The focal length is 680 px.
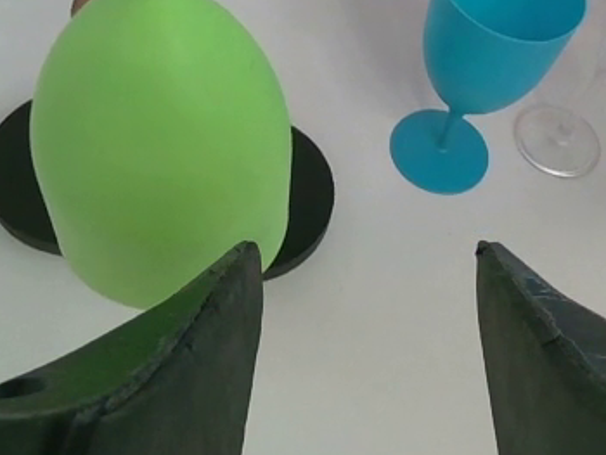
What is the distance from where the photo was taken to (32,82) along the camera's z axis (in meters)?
0.490

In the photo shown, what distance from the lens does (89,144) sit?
17.9 cm

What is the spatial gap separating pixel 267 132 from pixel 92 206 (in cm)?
5.3

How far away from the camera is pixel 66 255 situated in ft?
0.750

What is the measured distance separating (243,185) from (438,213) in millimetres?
286

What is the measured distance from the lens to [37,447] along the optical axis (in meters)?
0.055

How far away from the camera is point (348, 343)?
41.8 centimetres

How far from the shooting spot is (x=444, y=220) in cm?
46.4

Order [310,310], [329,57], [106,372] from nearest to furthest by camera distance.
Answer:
[106,372]
[310,310]
[329,57]

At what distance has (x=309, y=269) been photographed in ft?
1.440

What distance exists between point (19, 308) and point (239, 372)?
0.325 meters

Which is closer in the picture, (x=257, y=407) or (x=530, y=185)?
(x=257, y=407)

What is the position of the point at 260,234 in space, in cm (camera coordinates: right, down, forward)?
(-1.4, 0.2, 23.1)

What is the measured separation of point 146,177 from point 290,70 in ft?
1.142

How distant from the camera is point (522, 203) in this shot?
476 mm

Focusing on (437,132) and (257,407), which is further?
(437,132)

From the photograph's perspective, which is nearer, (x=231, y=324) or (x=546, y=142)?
(x=231, y=324)

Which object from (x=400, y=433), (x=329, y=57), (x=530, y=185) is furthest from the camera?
(x=329, y=57)

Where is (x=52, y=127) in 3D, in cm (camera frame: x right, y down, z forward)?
(-6.4, -2.6, 18.0)

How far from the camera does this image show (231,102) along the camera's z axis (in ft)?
0.612

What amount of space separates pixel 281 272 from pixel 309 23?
225 mm

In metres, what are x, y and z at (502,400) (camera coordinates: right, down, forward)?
(0.035, 0.031, 0.118)

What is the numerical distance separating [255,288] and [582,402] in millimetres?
81
